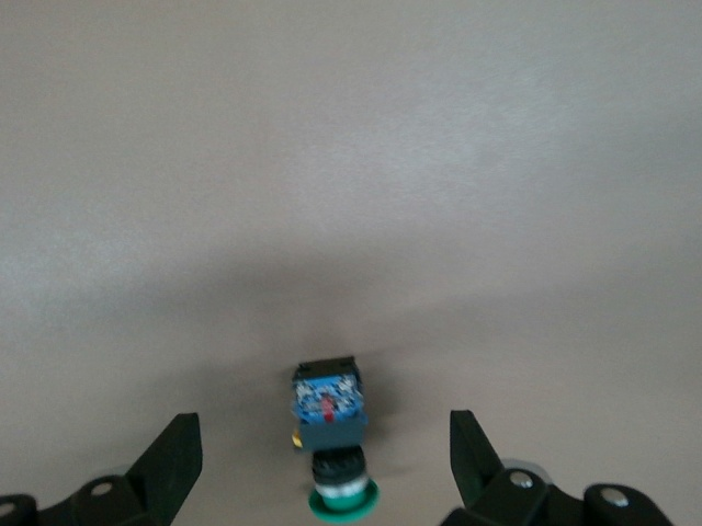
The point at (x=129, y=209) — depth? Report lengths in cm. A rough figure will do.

23 cm.

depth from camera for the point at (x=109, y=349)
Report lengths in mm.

240 mm.

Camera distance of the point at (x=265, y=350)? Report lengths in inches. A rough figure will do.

9 in.

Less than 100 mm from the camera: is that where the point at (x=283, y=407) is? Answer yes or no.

No.

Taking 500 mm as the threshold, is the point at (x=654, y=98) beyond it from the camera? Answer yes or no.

No.

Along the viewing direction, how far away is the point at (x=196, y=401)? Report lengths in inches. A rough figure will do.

10 in.

